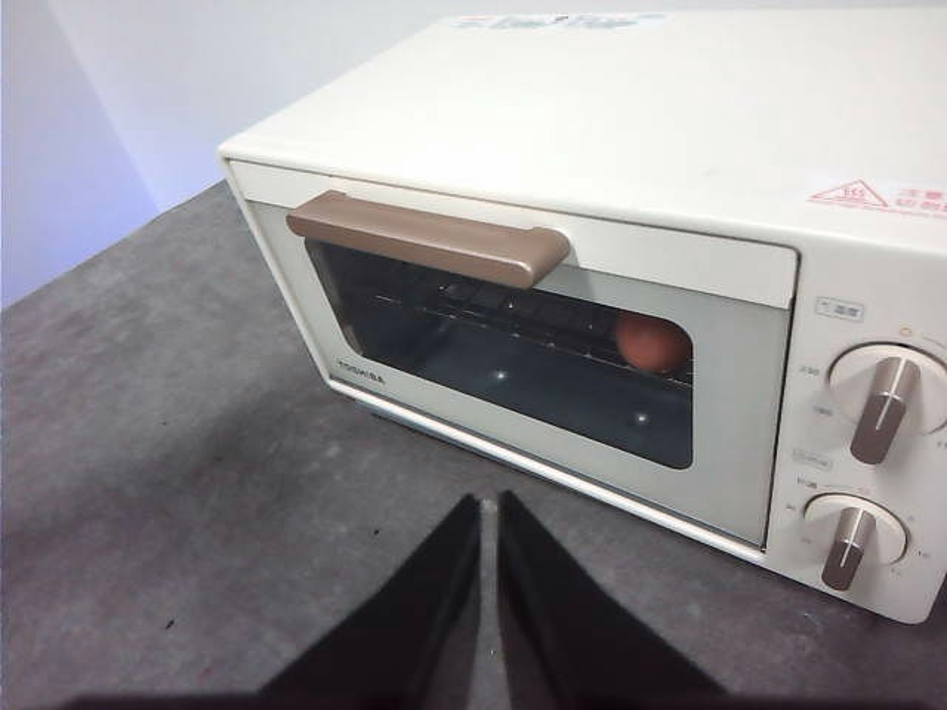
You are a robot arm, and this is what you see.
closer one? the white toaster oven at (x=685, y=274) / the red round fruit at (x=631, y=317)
The white toaster oven

